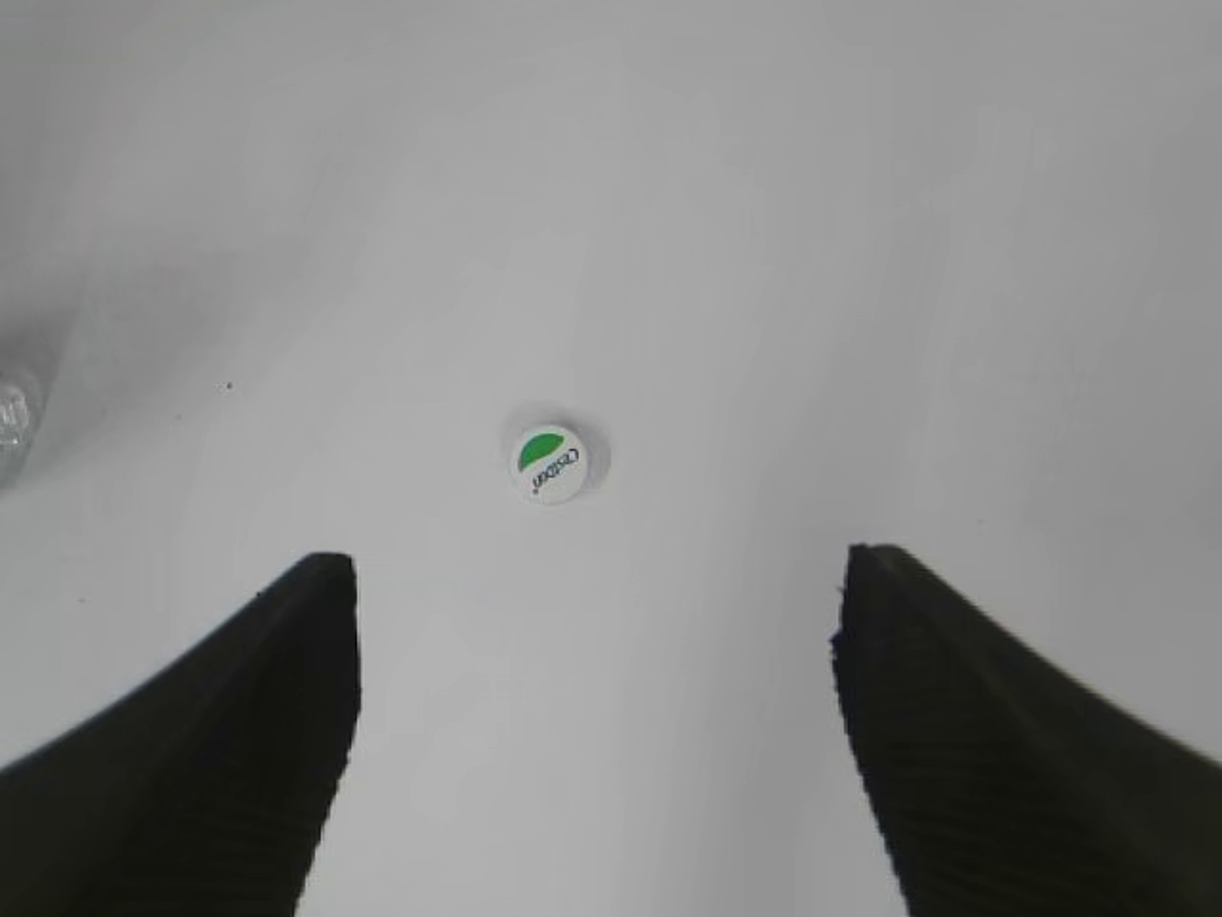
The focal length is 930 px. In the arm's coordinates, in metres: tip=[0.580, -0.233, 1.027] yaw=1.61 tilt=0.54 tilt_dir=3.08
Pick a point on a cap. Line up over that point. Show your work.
Cap: at (550, 461)
Spot straight below the gripper: (559, 559)
Offset right in the picture: about -0.004 m
Offset up in the picture: about 0.036 m
Picture right, in the arm's axes = (cos(yaw), sin(yaw)) = (cos(1.61), sin(1.61)) = (-0.039, 0.999)
Picture up, in the arm's axes = (-sin(yaw), cos(yaw)) = (-0.999, -0.039)
Move = offset right * picture right + offset up * picture up = -0.004 * (-0.039, 0.999) + 0.036 * (-0.999, -0.039) = (-0.036, -0.005) m
Target = tip + move = (0.580, -0.233) + (-0.036, -0.005) = (0.544, -0.238) m
Distance to move = sqrt((-0.036)^2 + (-0.005)^2) = 0.036 m
Already lined up (within 0.02 m)? 0.036 >= 0.02, so no
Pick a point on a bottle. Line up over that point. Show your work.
Bottle: at (12, 409)
Spot straight below the gripper: (559, 559)
Offset right in the picture: about -0.201 m
Offset up in the picture: about 0.058 m
Picture right, in the arm's axes = (cos(yaw), sin(yaw)) = (cos(1.61), sin(1.61)) = (-0.039, 0.999)
Picture up, in the arm's axes = (-sin(yaw), cos(yaw)) = (-0.999, -0.039)
Move = offset right * picture right + offset up * picture up = -0.201 * (-0.039, 0.999) + 0.058 * (-0.999, -0.039) = (-0.050, -0.203) m
Target = tip + move = (0.580, -0.233) + (-0.050, -0.203) = (0.530, -0.436) m
Distance to move = sqrt((-0.050)^2 + (-0.203)^2) = 0.209 m
Already lined up (within 0.02 m)? 0.209 >= 0.02, so no
